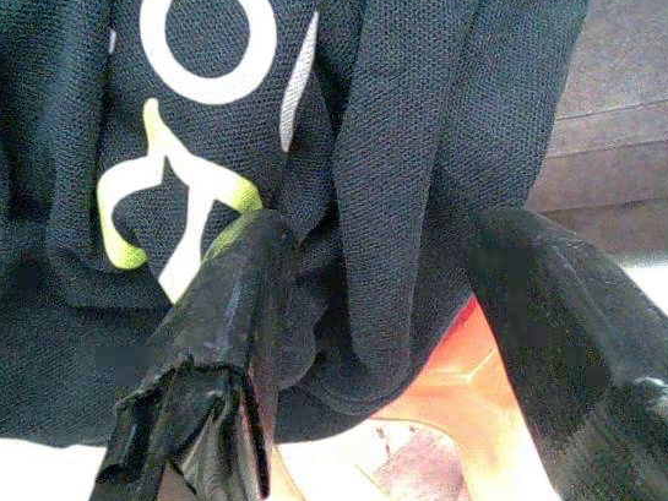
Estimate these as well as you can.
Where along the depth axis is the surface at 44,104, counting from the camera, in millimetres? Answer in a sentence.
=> From where the picture was taken, the surface at 44,104 is about 98 mm away.
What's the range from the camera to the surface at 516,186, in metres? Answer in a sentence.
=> Relative to the camera, the surface at 516,186 sits at a depth of 0.109 m.
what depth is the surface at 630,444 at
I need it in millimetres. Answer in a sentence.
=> Seen from the camera, the surface at 630,444 lies at a depth of 58 mm.
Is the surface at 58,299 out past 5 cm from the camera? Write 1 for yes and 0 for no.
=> 1
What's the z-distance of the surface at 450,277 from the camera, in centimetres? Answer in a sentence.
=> The camera is separated from the surface at 450,277 by 12.1 cm.
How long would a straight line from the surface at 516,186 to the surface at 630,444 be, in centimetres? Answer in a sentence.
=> In the real scene, the surface at 516,186 and the surface at 630,444 are separated by 6.2 cm, point to point.
